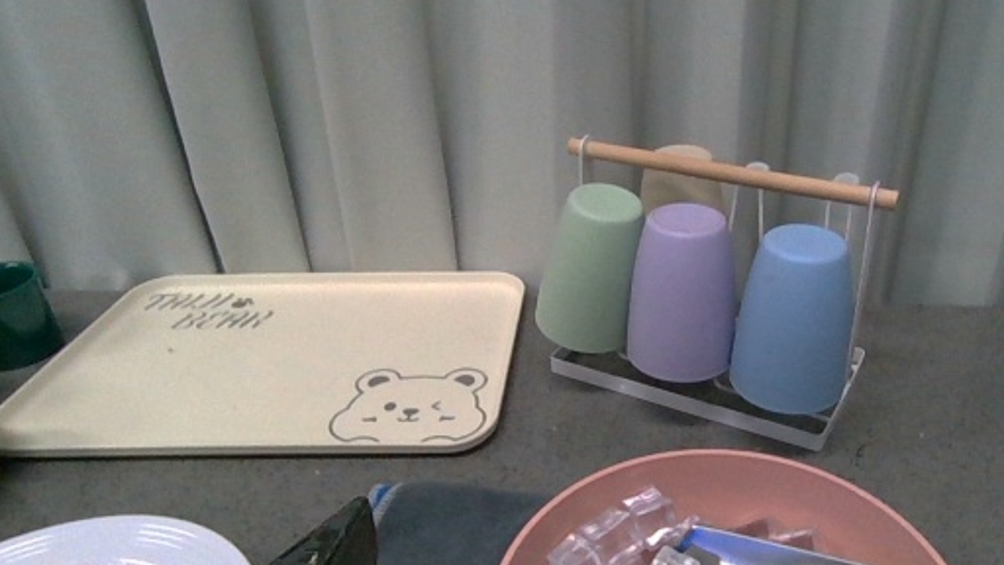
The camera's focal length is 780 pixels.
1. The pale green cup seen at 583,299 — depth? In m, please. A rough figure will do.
Looks like 0.56 m.
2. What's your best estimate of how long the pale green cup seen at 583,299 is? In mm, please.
I'd guess 121 mm.
